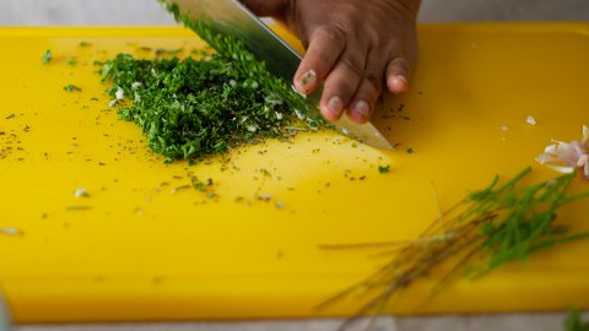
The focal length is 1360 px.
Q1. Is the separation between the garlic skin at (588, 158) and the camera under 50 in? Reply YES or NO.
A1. YES

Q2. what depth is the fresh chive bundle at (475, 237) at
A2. About 70.8 cm

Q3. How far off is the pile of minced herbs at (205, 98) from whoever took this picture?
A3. About 78.1 cm

